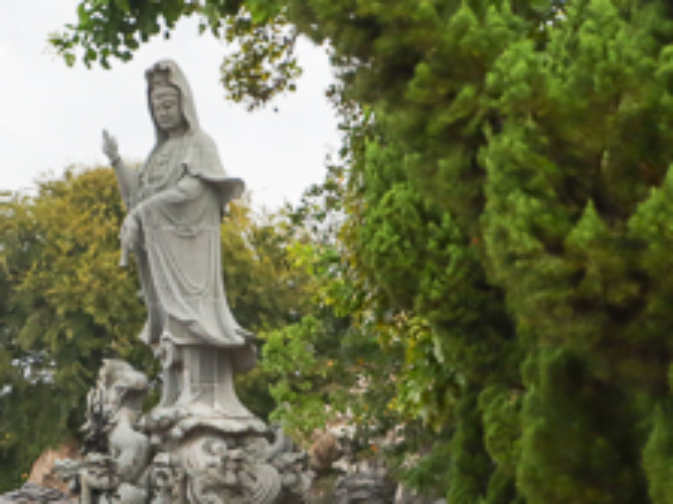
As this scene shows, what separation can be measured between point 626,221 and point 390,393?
13940 mm

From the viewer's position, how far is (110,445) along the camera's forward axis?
20870 millimetres

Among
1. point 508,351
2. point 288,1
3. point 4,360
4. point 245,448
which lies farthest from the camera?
point 4,360

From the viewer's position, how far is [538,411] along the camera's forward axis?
4.45m

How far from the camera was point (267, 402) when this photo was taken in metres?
32.2

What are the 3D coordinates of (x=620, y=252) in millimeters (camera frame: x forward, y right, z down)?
(3636, 729, 4)

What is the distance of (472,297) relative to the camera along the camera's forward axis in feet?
19.8

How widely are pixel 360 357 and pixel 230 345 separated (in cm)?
376

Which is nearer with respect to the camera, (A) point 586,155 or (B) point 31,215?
(A) point 586,155

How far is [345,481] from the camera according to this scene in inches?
852

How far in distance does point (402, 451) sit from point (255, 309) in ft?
53.8

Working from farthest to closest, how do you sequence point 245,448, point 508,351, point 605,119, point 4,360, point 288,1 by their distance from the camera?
point 4,360, point 245,448, point 508,351, point 288,1, point 605,119

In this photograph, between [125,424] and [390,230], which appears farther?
[125,424]

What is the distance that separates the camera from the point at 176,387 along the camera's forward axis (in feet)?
70.7

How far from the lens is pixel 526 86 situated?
145 inches

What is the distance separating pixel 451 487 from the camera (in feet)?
21.5

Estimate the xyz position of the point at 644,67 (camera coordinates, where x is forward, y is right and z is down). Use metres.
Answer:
(3.67, 0.79, -0.47)

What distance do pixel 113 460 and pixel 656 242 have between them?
17637 millimetres

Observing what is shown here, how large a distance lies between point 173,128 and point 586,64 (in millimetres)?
18793

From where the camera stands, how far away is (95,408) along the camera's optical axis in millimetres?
21681

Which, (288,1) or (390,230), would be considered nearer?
(288,1)

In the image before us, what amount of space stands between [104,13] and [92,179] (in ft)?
84.0

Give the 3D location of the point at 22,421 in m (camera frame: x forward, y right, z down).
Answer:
(32.01, -7.68, 4.14)
